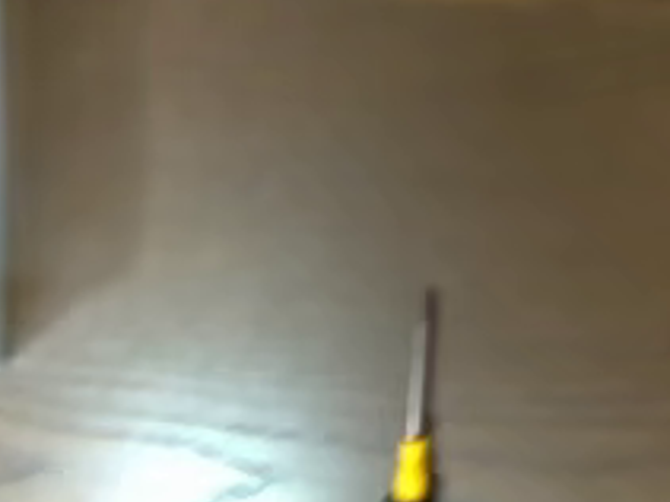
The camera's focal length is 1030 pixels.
Seen from the camera, of the spot at (20, 316) and the spot at (636, 49) the further one is the spot at (20, 316).
Measured point to point, the spot at (458, 112) and the spot at (296, 462) are 14.2 cm apart.
The spot at (458, 112) is at a depth of 35.8 cm.
